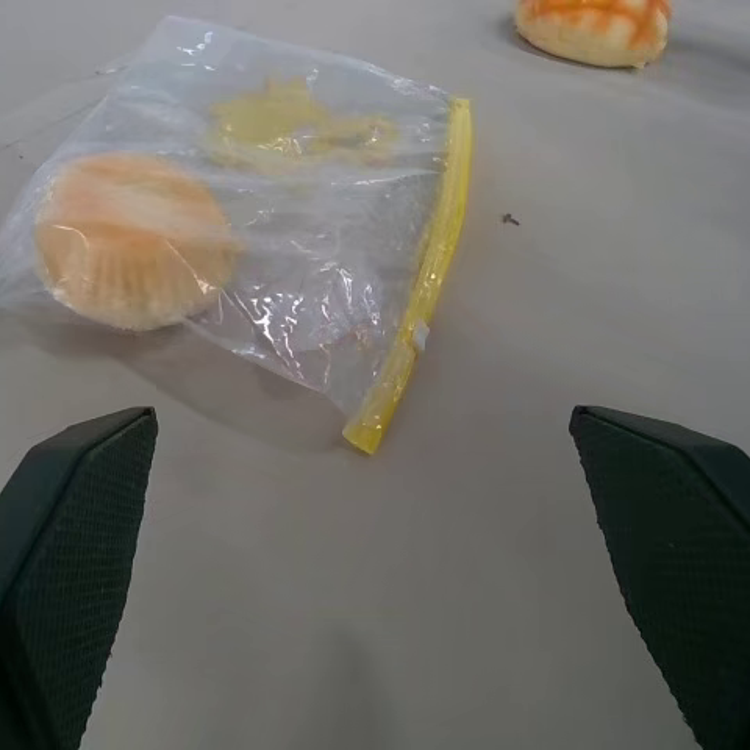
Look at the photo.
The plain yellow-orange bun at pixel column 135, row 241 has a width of 6 centimetres.
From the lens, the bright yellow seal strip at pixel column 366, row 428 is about 17 centimetres away.
